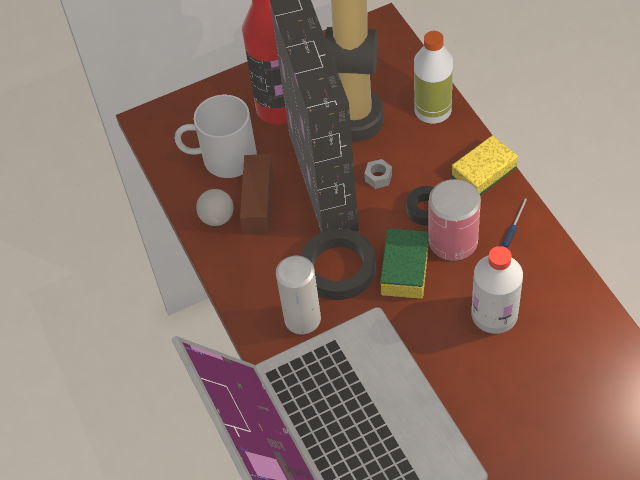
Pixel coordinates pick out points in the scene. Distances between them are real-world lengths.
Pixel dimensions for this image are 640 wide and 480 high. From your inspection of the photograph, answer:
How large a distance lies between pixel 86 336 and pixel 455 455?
1338mm

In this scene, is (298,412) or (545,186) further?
(545,186)

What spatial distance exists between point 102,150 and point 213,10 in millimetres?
1021

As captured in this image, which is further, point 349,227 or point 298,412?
point 349,227

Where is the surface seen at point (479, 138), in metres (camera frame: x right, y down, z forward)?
(0.254, -0.162, 1.921)

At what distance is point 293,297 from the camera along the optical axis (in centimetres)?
165.3

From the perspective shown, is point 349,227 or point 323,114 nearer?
point 323,114

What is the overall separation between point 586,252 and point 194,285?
2.950 ft

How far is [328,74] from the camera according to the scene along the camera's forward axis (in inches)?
63.77

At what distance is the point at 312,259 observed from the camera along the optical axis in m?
1.787

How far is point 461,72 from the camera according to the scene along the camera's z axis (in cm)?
310.5

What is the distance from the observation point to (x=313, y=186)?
177.4cm

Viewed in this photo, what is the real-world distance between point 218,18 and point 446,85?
0.474 metres

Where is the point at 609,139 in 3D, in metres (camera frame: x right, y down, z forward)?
(0.708, -0.246, 2.948)

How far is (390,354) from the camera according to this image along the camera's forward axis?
66.87 inches

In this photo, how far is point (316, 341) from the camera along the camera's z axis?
67.68 inches

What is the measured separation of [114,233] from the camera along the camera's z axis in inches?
113.96
